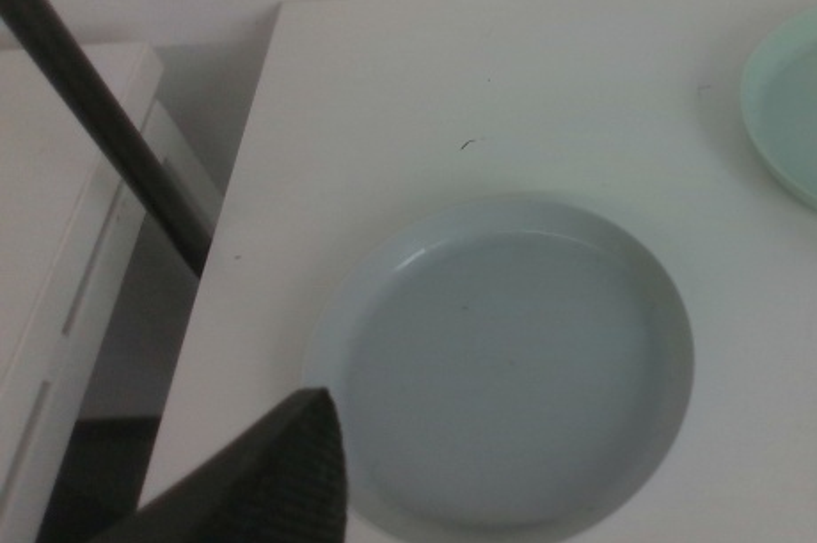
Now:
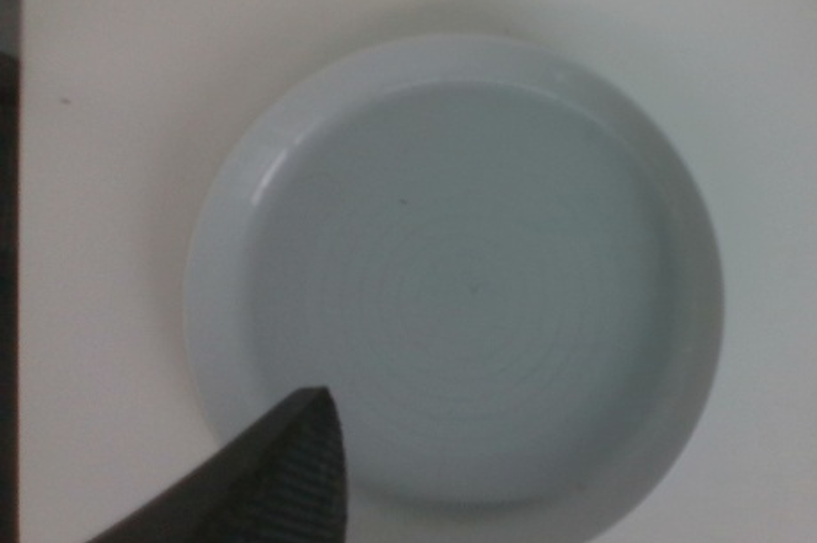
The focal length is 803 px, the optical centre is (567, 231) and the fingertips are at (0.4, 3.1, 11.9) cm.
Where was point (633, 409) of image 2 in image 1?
[629, 445]
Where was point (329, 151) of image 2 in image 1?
[414, 280]
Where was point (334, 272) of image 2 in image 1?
[411, 356]
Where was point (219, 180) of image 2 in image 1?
[338, 290]
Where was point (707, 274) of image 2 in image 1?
[681, 343]
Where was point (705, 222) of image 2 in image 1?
[678, 307]
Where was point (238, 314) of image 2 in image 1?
[339, 380]
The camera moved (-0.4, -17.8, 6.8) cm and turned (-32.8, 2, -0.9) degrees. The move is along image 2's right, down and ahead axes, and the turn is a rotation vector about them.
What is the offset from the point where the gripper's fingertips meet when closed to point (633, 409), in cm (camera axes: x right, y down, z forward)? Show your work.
Match in image 1: (629, 445)
Lens distortion: small
With the camera's turn undone = (629, 445) rotated by (32.8, -2, 0.9) degrees = (601, -27)
Shift in y = -27 - 409 = -436 px
Pixels from centre = -27 - 231 = -258 px
Depth = (focal length × move down - pixels from centre × move ahead) / shift = (803 × (-17.8) - (-258) × 6.8) / (-436) = (-14293.4 - (-1754.4)) / (-436) = -12539 / (-436) = 28.8 cm
Right of the camera = (x - centre x) × depth / focal length = (633 - 567) × 28.8 / 803 = 2.4 cm
Down from the camera = (y - centre y) × depth / focal length = (409 - 231) × 28.8 / 803 = 6.4 cm
From the fingertips = (right, down, depth) - fingertips = (2.4, 6.4, 28.8) - (0.4, 3.1, 11.9) = (2.0, 3.3, 16.9) cm
Is that point where the fingertips would close? no
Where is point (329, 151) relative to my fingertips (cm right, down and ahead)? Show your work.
Match in image 1: (414, 280)
Lens distortion: small
With the camera's turn undone = (414, 280) rotated by (32.8, -2, 0.9) degrees = (362, -225)
Shift in y = -225 - 151 = -376 px
Pixels from centre = -225 - 231 = -456 px
Depth = (focal length × move down - pixels from centre × move ahead) / shift = (803 × (-17.8) - (-456) × 6.8) / (-376) = (-14293.4 - (-3100.8)) / (-376) = -11192.6 / (-376) = 29.8 cm
Right of the camera = (x - centre x) × depth / focal length = (329 - 567) × 29.8 / 803 = -8.8 cm
Down from the camera = (y - centre y) × depth / focal length = (151 - 231) × 29.8 / 803 = -3.0 cm
From the fingertips = (right, down, depth) - fingertips = (-8.8, -3.0, 29.8) - (0.4, 3.1, 11.9) = (-9.2, -6.1, 17.9) cm
Is that point where the fingertips would close? no
